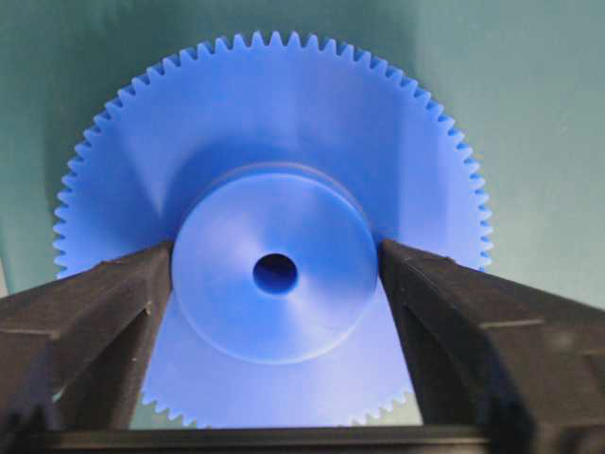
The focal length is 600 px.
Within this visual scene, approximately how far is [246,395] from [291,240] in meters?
0.051

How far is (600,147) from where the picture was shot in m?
0.178

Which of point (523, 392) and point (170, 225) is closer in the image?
point (523, 392)

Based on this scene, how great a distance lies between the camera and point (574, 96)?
0.568 ft

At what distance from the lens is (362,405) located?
0.572ft

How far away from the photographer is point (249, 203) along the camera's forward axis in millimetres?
149

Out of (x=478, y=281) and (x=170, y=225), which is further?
(x=170, y=225)

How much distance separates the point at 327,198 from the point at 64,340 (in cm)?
7.4

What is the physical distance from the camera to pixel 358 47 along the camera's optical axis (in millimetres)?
166

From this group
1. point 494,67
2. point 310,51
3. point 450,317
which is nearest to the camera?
point 450,317

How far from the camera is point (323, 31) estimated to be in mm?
164

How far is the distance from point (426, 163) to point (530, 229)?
0.050 metres

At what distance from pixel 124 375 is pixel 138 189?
5.0 cm

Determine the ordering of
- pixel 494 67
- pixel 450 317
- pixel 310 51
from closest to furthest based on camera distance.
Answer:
pixel 450 317, pixel 310 51, pixel 494 67

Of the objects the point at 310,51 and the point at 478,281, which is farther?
the point at 310,51

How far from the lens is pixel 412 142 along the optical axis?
15.7 cm

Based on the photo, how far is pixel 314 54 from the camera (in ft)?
0.490

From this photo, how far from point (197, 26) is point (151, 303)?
0.075 m

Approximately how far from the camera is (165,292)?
160mm

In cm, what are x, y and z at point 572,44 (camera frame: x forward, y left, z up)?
(16.9, -7.9, 5.0)

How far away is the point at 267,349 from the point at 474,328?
0.237 ft

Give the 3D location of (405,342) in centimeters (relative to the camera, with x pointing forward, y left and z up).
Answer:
(14.2, -2.7, -2.8)

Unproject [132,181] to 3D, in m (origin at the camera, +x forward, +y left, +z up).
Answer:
(0.157, 0.041, 0.011)
